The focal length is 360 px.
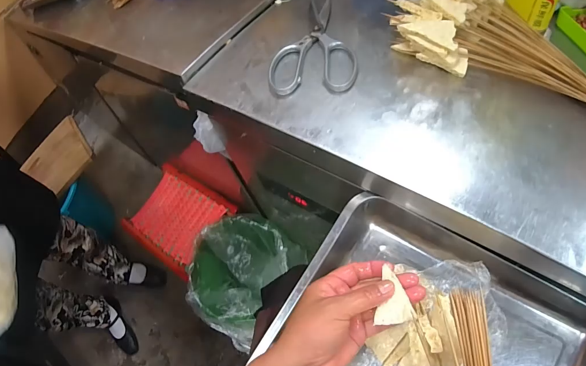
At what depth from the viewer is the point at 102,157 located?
4.871 feet

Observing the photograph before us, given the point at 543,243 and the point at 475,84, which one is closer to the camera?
the point at 543,243

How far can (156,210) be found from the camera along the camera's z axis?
0.984 meters

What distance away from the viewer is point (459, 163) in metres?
0.342

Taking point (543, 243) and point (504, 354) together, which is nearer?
point (543, 243)

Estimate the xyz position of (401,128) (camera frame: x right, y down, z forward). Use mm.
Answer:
(119, -61, 377)

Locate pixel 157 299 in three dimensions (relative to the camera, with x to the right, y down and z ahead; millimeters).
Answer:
(-502, 412, 1170)

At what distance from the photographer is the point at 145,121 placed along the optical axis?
119.3 cm

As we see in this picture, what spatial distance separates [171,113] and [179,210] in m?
0.353

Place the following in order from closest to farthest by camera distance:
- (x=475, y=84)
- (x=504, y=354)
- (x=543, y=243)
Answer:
(x=543, y=243) → (x=504, y=354) → (x=475, y=84)

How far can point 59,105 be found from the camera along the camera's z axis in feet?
5.148

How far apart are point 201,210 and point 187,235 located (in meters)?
0.078

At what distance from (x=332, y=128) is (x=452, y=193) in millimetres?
151

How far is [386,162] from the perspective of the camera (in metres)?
0.359

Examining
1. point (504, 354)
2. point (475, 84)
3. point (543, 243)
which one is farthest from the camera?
point (475, 84)

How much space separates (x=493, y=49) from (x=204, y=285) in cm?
79.5

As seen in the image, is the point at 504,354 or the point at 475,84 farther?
the point at 475,84

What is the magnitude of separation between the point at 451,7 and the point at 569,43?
0.833 ft

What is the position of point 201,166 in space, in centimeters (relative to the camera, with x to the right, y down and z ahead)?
(-25.5, -4.7, 96.5)

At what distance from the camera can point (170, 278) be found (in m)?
1.176

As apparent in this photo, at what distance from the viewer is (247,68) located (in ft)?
1.567

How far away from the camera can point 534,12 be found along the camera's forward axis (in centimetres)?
39.4

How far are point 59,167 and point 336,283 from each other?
3.636ft
